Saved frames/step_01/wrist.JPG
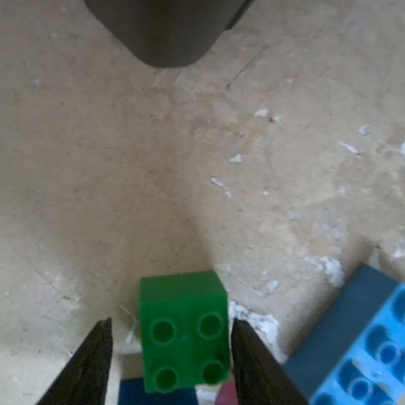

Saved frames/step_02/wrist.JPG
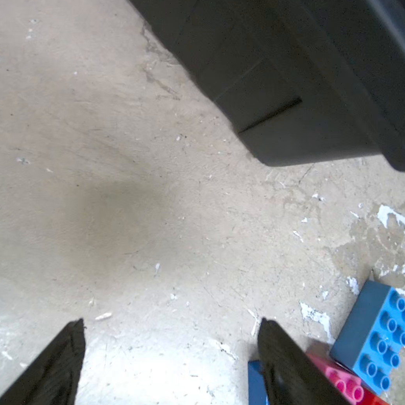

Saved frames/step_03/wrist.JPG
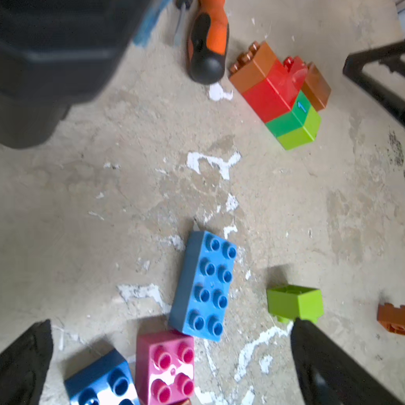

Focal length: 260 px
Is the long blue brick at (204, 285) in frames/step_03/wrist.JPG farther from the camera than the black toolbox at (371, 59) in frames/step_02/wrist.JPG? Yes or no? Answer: yes
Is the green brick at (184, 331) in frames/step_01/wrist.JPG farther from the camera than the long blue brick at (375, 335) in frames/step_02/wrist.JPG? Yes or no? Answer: no
